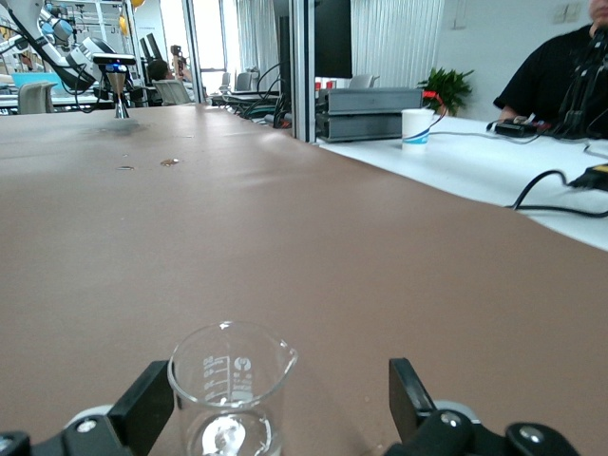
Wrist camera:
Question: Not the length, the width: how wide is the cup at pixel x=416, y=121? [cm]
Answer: Around 5.6 centimeters.

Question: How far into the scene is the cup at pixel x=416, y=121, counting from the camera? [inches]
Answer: Around 31.0 inches.

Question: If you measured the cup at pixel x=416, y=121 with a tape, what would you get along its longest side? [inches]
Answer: Around 3.6 inches.

